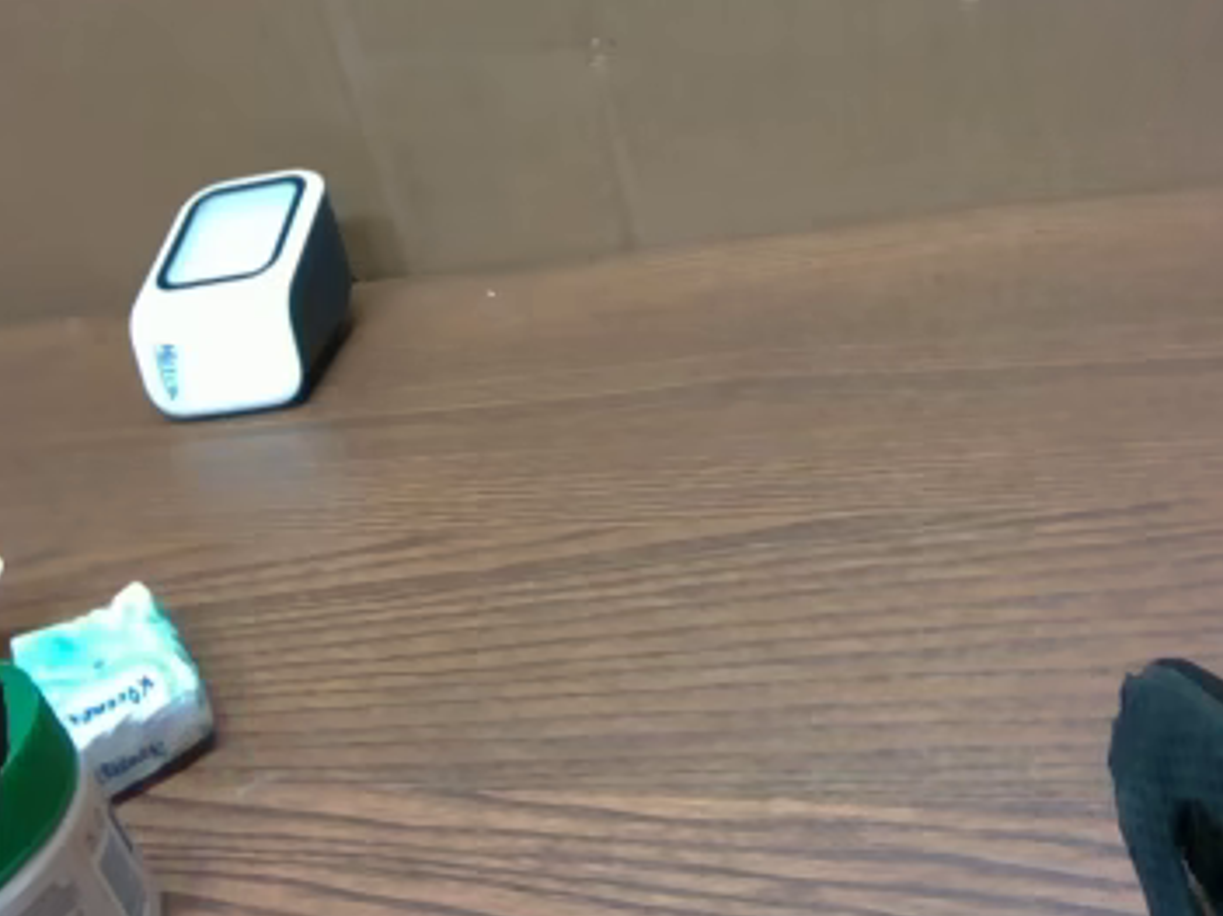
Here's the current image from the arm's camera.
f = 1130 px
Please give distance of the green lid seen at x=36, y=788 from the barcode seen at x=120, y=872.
4 cm.

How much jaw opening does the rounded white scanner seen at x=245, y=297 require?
12 cm.

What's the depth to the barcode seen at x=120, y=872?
29 cm.

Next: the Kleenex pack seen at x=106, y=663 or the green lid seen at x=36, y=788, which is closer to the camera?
The green lid.

